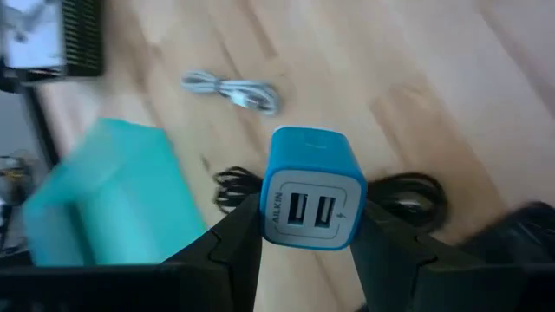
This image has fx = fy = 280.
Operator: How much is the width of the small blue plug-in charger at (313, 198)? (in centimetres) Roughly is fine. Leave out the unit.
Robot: 3
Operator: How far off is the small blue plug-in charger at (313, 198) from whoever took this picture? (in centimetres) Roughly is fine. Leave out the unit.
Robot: 9
